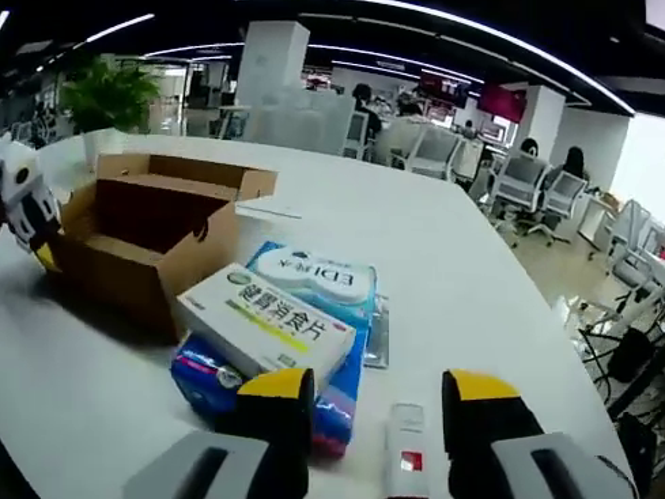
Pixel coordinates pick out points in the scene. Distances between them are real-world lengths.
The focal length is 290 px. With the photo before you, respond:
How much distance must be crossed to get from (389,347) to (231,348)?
181 millimetres

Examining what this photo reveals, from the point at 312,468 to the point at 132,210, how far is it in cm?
41.4

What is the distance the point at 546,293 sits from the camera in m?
1.880

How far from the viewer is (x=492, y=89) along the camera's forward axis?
99.89 inches

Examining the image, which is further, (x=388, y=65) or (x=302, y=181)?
(x=388, y=65)

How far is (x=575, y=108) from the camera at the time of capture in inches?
147.68

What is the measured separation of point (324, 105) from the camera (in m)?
1.077

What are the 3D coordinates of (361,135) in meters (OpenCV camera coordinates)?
(0.262, -1.116, 2.638)

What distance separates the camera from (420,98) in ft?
9.737

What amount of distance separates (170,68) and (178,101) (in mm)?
836

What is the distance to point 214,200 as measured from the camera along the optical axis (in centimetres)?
33.8

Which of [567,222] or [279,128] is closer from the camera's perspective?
[279,128]

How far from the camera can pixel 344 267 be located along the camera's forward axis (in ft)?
0.956

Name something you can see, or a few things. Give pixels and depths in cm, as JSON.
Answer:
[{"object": "brown cardboard shoe box", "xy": [148, 238], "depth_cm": 38.0}, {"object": "blue soft pack", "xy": [320, 286], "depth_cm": 25.6}, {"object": "white table", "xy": [454, 265], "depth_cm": 46.2}]

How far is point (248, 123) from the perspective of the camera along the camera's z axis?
1138mm

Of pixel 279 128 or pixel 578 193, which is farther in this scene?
pixel 578 193

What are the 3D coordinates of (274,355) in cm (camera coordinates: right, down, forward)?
(-3.6, 6.3, 16.1)

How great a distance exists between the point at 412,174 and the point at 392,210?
44.5cm
